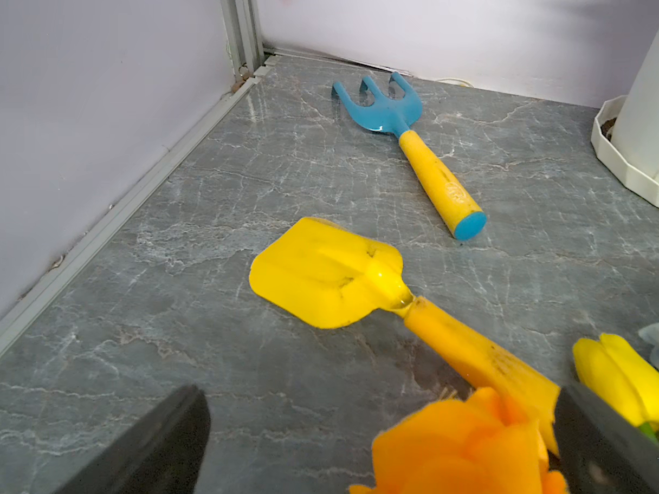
Seen from the wrist camera, the yellow shovel is offset from the fingertips by 3 cm to the left.
Seen from the wrist camera, the orange tulip at (462, 460) is offset from the fingertips by 3 cm to the right.
For the fingertips to be even with the yellow shovel, the arm must advance 10 cm.
The orange tulip at (462, 460) appears at a camera distance of 11 cm.
